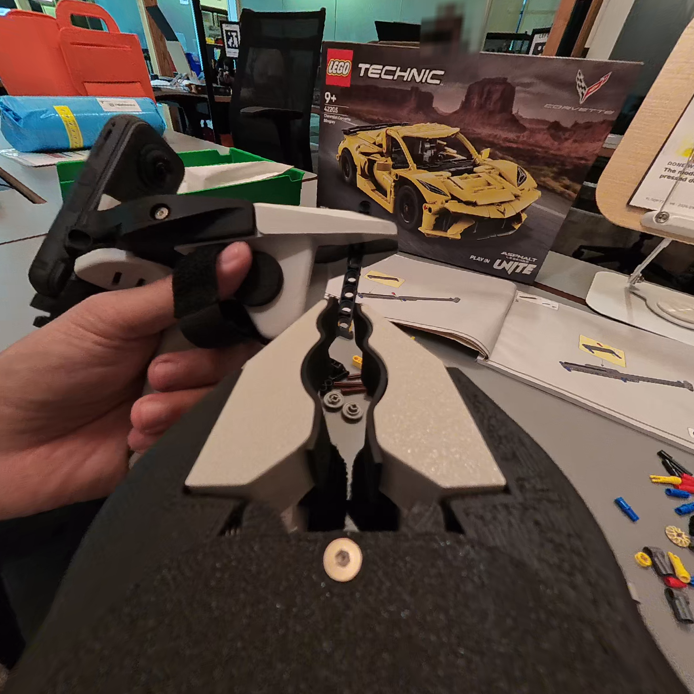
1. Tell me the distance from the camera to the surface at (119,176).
approx. 17.5cm
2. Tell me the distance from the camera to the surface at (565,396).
approx. 31.5cm
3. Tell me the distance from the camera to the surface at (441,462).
approx. 6.9cm
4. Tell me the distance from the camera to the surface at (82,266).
approx. 14.7cm
